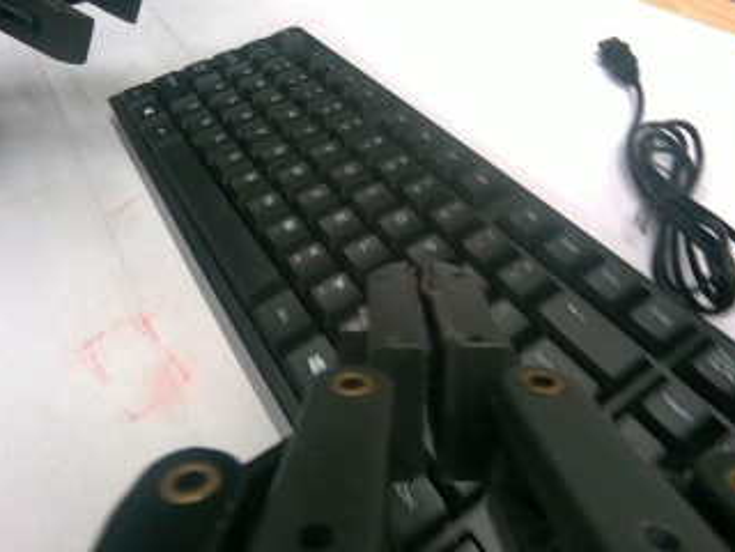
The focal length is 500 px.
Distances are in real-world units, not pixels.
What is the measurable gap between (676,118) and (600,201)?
0.283ft

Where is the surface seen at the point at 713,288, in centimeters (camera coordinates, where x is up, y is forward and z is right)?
(-0.4, 17.3, 12.1)

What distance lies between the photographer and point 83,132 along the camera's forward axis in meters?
0.291

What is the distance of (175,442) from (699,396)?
161mm

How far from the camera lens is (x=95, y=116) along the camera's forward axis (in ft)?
0.987

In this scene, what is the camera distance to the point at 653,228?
0.698 ft

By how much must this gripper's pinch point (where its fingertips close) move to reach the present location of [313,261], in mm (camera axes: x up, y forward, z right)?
(12, 74, -30)

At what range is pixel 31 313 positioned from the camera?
204 mm

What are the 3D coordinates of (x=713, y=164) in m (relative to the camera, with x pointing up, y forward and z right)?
(0.054, 0.239, 0.168)

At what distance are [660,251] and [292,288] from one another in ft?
0.486

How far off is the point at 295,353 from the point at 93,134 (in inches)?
8.39

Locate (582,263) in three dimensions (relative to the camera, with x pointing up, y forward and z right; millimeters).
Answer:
(4, 174, 75)

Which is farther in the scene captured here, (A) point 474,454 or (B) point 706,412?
(B) point 706,412

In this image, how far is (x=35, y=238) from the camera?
234 millimetres

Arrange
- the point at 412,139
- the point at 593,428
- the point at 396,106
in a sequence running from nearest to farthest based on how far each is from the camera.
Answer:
the point at 593,428 < the point at 412,139 < the point at 396,106

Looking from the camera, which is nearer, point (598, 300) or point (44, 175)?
point (598, 300)

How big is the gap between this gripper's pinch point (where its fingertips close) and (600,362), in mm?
74

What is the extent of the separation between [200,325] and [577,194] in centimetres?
17.6

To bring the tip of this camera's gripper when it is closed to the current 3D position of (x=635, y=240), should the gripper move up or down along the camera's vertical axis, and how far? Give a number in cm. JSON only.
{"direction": "up", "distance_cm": 2.1}

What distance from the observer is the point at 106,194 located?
0.827 feet

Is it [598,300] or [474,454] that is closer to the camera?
[474,454]

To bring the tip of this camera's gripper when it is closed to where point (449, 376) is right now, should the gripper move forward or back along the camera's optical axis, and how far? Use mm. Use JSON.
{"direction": "back", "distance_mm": 36}

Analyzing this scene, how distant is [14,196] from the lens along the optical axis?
10.07 inches

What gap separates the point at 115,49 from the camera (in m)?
0.356

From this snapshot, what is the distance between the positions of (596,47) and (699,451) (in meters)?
0.276

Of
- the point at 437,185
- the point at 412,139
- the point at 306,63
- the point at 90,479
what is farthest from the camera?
the point at 306,63

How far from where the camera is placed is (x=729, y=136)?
25.2cm
